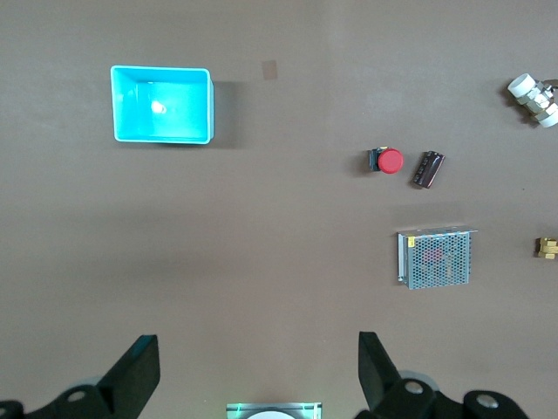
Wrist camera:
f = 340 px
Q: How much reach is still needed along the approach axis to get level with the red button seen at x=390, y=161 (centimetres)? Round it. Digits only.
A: 36
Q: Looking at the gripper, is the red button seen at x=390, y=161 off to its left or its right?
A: right
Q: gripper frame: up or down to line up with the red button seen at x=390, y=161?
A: up
